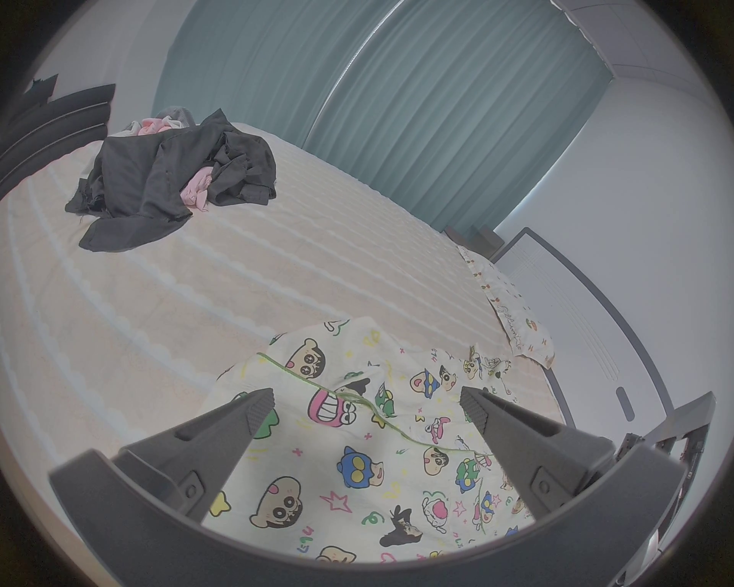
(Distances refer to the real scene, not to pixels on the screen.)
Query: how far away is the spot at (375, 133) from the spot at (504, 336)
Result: 141.9 centimetres
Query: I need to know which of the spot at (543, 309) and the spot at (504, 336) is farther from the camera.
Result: the spot at (543, 309)
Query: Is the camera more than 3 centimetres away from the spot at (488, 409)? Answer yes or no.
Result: yes
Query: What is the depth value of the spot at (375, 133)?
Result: 112.3 centimetres
